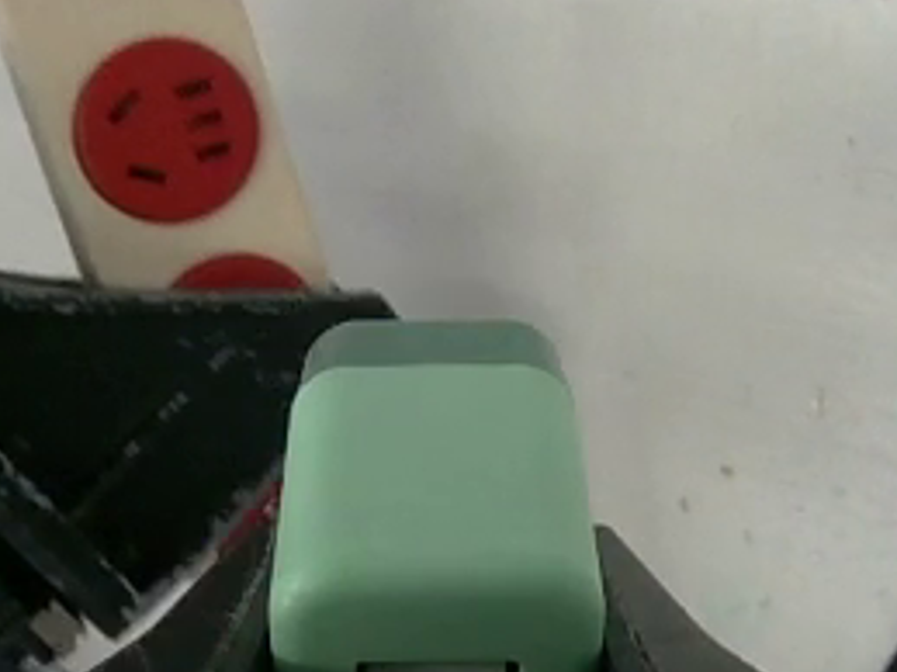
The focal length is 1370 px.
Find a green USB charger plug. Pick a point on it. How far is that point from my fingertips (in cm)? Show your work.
Where the fingertips would meet: at (437, 556), depth ≈ 14.9 cm
Green USB charger plug: at (434, 587), depth ≈ 10.5 cm
Forward = object depth - fingertip depth = 10.5 - 14.9 = -4.4 cm
Right of the fingertips ≈ 0.0 cm
Down from the fingertips ≈ -0.3 cm
Total distance = √(forward² + right² + down²) = √((-4.4)² + 0.0² + (-0.3)²) = 4.4 cm
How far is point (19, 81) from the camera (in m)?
0.260
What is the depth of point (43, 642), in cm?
24.6
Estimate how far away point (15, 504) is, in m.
0.242
